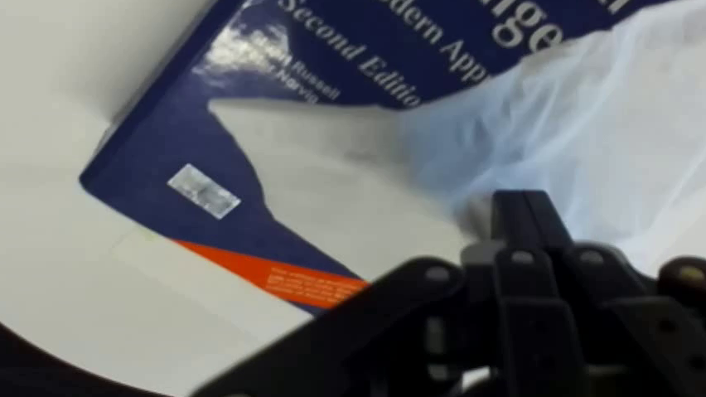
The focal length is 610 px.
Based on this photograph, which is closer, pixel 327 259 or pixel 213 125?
pixel 213 125

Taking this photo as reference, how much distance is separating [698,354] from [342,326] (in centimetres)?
5.6

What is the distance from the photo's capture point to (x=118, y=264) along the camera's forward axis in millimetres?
324

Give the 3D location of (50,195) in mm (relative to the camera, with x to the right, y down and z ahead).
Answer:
(-138, -2, 294)

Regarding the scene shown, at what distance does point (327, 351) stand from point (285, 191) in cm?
14.1

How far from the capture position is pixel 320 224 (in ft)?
0.801

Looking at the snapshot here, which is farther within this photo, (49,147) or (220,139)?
(49,147)

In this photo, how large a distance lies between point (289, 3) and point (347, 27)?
0.77 inches

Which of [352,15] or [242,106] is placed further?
[242,106]

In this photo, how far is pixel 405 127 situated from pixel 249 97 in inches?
2.16

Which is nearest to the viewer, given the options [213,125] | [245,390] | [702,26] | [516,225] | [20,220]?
[245,390]

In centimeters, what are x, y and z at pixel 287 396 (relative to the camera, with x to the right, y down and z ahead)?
(-0.9, 2.9, 9.1)

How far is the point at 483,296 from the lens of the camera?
123mm

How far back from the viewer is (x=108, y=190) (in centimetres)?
24.1

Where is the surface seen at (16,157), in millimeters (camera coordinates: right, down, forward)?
(-146, -18, 280)

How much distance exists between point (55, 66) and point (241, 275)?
112 mm

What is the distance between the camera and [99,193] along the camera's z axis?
242mm

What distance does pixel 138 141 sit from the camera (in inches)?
8.93

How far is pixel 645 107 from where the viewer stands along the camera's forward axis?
0.195m

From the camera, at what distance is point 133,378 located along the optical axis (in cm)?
38.0

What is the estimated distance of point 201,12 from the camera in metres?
0.235

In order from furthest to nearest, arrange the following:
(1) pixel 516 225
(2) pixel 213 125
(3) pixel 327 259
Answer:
(3) pixel 327 259, (2) pixel 213 125, (1) pixel 516 225
